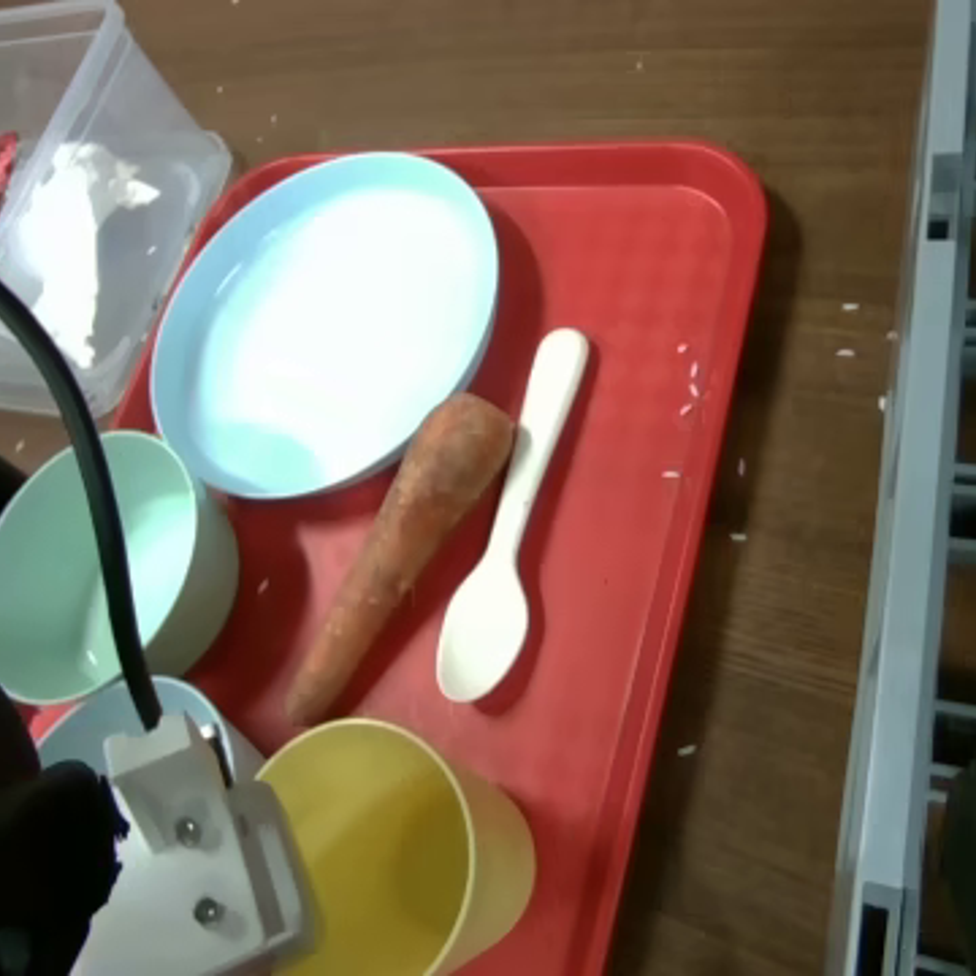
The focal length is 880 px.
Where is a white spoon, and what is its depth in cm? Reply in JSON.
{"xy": [486, 622], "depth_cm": 32.9}
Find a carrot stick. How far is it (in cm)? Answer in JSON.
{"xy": [462, 445], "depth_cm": 33.6}
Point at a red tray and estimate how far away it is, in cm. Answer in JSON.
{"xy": [630, 220], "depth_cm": 38.9}
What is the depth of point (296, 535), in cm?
38.6
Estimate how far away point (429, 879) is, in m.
0.305
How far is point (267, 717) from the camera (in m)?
0.357
